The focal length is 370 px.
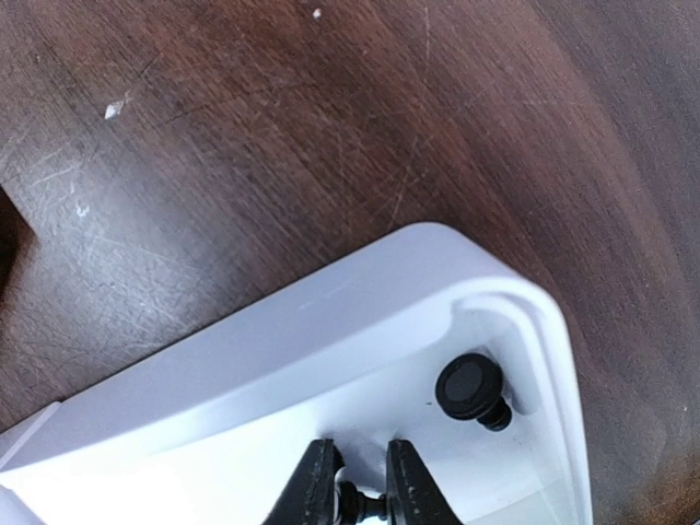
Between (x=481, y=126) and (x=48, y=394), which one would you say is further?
(x=48, y=394)

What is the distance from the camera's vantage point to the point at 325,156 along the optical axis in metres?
0.075

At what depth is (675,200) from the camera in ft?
0.253

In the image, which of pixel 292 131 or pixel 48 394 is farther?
pixel 48 394

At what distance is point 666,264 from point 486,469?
0.081m

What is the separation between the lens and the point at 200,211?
0.256ft

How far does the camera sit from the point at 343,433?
90mm

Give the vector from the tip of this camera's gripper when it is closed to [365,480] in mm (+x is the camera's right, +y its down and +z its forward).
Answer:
(1, 10, 3)

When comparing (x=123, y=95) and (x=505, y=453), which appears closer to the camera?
(x=123, y=95)

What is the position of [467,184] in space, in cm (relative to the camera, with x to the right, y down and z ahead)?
(2.4, -1.6, 7.7)

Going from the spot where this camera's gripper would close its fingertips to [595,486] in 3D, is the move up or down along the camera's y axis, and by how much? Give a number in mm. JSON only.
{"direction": "down", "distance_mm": 36}

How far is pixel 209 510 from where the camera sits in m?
0.101

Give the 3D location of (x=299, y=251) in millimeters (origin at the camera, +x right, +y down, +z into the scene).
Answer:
(-12, -2, 81)

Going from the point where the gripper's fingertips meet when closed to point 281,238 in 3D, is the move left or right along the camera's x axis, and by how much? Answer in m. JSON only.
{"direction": "left", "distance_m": 0.018}

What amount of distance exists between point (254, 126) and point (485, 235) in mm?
56

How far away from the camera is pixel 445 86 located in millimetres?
71

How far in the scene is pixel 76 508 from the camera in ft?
0.361

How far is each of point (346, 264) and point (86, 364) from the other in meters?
0.087

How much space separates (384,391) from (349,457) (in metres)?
0.025

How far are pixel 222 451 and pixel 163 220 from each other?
6.6 cm

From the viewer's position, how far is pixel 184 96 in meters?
0.071

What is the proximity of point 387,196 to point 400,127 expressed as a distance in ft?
0.049

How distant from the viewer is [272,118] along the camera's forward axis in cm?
7.3

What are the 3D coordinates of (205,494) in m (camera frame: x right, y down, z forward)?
(-0.050, 0.077, 0.098)

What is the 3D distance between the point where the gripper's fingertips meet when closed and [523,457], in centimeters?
4.9
